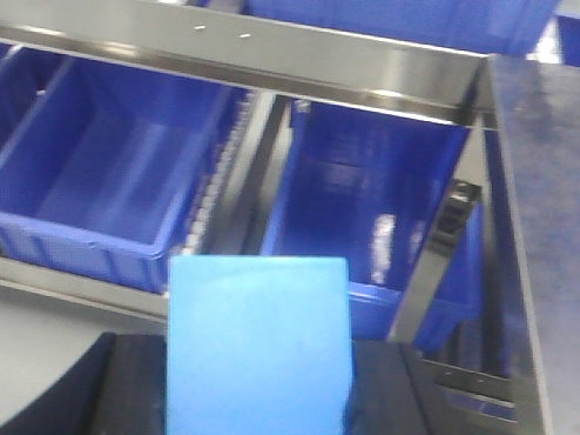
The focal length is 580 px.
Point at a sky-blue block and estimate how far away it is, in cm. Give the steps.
Location: (260, 359)
Endpoints: (168, 350), (350, 350)
Apparent size = 350 - 168 = 182 px
True size ≈ 3.6 cm
Depth = focal length · true size / apparent size = 580 · 3.6 / 182 = 11.5 cm
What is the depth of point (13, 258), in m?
1.072
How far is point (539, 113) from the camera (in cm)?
52.7
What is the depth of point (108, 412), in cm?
9.4
